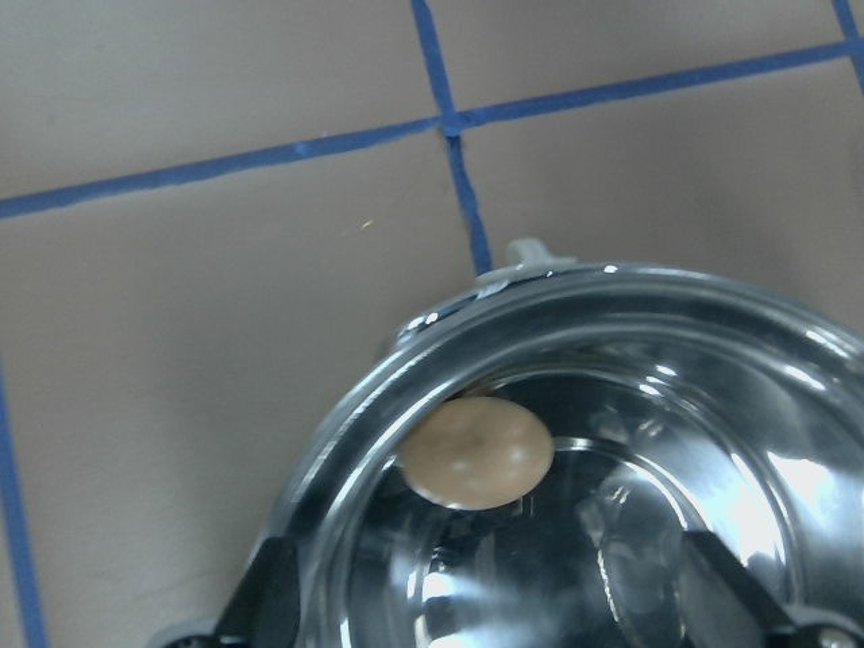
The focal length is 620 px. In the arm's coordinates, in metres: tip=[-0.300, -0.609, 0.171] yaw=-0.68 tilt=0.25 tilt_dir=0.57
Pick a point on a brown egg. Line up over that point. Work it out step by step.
Brown egg: at (481, 451)
Going straight down, the gripper lands at: (448, 497)
Gap right in the image ≈ 0.013 m
Gap up in the image ≈ 0.018 m
Image right, in the arm's axes = (cos(yaw), sin(yaw)) = (cos(-0.68), sin(-0.68)) = (0.778, -0.629)
Image up, in the arm's axes = (-sin(yaw), cos(yaw)) = (0.629, 0.778)
Move = gap right × image right + gap up × image up = 0.013 × (0.778, -0.629) + 0.018 × (0.629, 0.778) = (0.021, 0.006) m
Target = tip + move = (-0.300, -0.609) + (0.021, 0.006) = (-0.279, -0.603) m
Length of the move = √(0.021² + 0.006²) = 0.022 m
Lined up before moving (within 0.02 m)? 0.022 ≥ 0.02, so no
